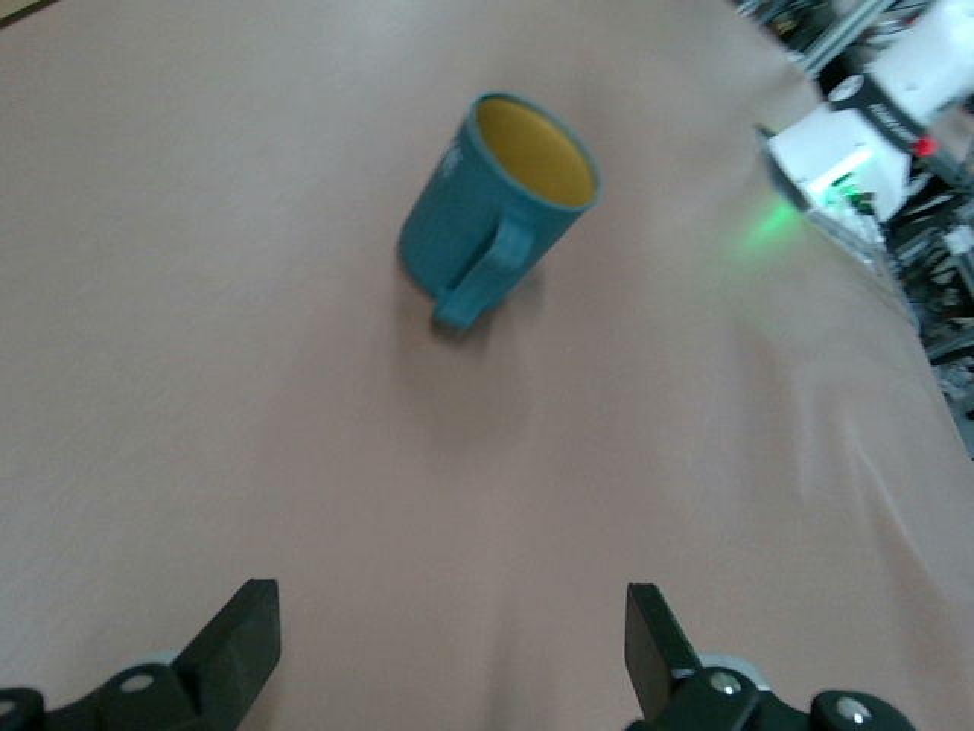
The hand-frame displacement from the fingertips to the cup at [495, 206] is 0.5 inches to the right, 5.1 inches up and 5.1 inches forward.
